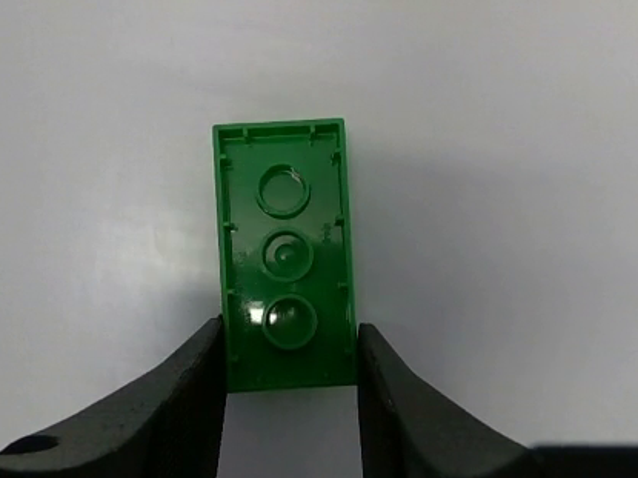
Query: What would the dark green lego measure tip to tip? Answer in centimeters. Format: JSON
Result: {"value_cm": 5.8}
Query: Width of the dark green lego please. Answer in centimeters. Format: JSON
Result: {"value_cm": 2.9}
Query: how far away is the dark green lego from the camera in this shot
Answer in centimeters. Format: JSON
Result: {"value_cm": 13.4}
